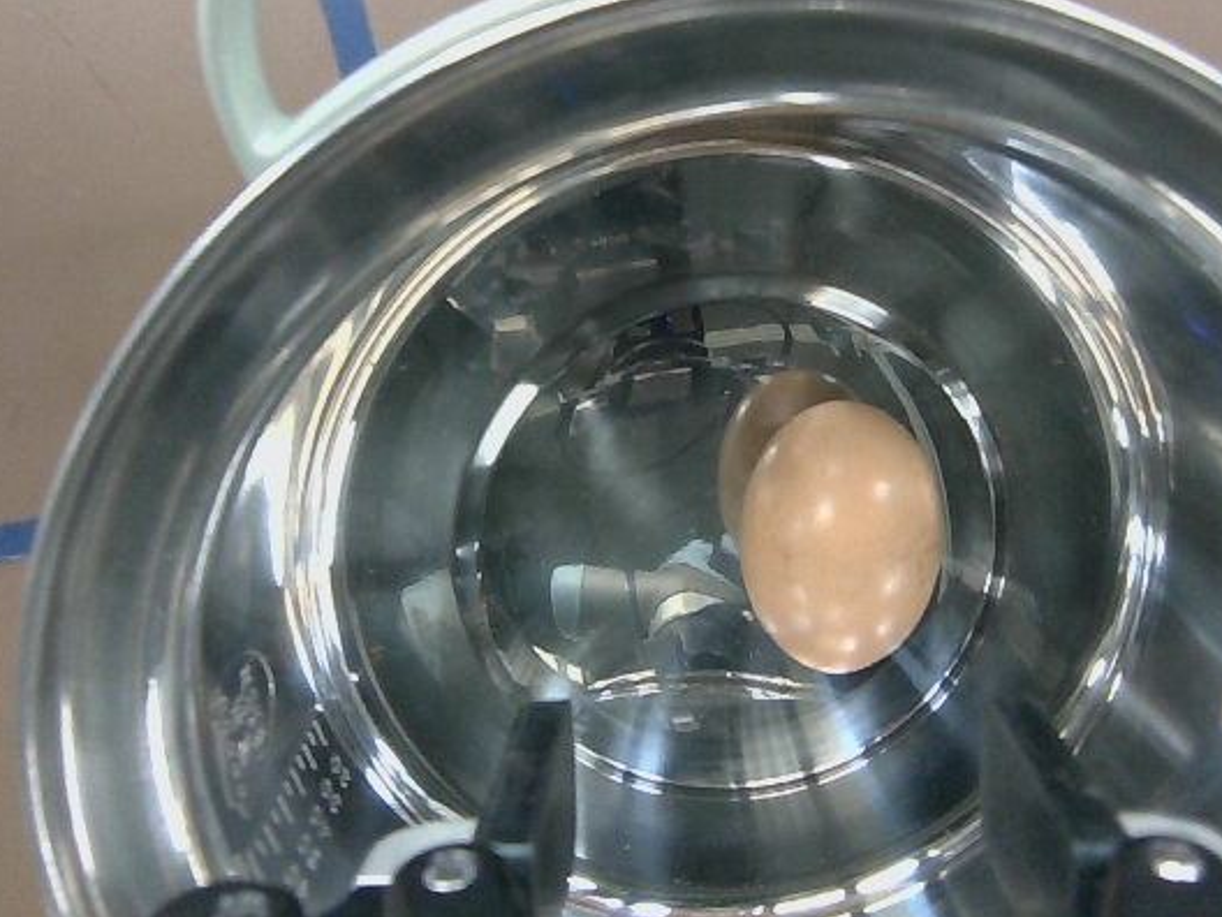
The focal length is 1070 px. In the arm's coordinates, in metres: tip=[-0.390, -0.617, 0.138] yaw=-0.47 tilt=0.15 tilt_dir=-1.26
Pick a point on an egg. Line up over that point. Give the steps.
Egg: pixel (843, 538)
Going straight down, the gripper lands at: (696, 505)
Offset right in the picture ≈ 0.026 m
Offset up in the picture ≈ 0.008 m, after correcting for the viewing angle (in raw pixels, the point is below the landing spot)
Picture right, in the arm's axes = (cos(yaw), sin(yaw)) = (cos(-0.47), sin(-0.47)) = (0.892, -0.453)
Picture up, in the arm's axes = (-sin(yaw), cos(yaw)) = (0.453, 0.892)
Move = offset right * picture right + offset up * picture up = 0.026 * (0.892, -0.453) + 0.008 * (0.453, 0.892) = (0.027, -0.005) m
New position = tip + move = (-0.390, -0.617) + (0.027, -0.005) = (-0.363, -0.622) m
Length of the move = sqrt(0.027^2 + (-0.005)^2) = 0.027 m
Lined up before moving (within 0.02 m)? 0.027 >= 0.02, so no
